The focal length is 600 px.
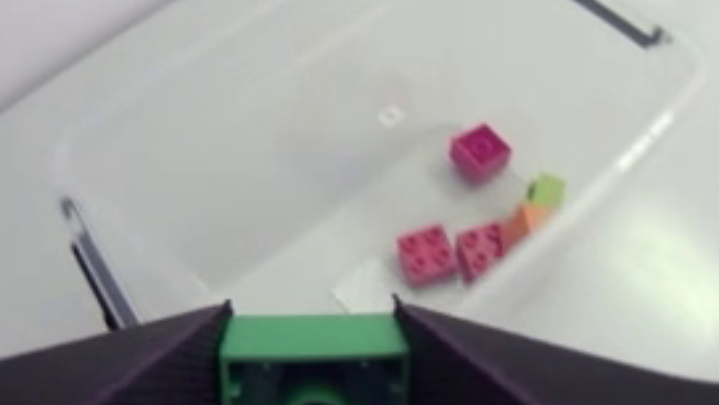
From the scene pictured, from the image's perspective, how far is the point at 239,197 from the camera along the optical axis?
1.193 ft

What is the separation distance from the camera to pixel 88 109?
500mm

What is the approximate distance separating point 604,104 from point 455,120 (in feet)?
0.451

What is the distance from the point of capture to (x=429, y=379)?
8.6 cm

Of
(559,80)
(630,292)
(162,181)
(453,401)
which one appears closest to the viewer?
(453,401)

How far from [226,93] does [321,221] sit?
14.8cm

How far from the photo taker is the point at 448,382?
7.7 cm

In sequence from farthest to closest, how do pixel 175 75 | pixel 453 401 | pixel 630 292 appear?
pixel 630 292 > pixel 175 75 > pixel 453 401

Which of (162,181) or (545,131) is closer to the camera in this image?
(162,181)

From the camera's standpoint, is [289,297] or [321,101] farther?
[289,297]

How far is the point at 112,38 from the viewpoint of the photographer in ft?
1.818

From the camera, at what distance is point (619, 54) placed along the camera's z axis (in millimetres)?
294

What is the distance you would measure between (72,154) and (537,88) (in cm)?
27.6

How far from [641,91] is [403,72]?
0.500ft

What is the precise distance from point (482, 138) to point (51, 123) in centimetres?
38.0

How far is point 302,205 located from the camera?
0.412 metres

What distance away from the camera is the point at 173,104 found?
0.913ft

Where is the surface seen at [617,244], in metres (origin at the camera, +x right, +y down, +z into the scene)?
(0.181, 0.032, 0.394)

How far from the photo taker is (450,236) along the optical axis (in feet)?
1.339

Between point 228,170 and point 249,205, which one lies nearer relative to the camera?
point 228,170

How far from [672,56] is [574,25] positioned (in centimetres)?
6.6

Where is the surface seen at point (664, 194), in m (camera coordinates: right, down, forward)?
(0.230, -0.003, 0.410)

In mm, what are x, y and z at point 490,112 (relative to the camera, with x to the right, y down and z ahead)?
(95, -63, 420)
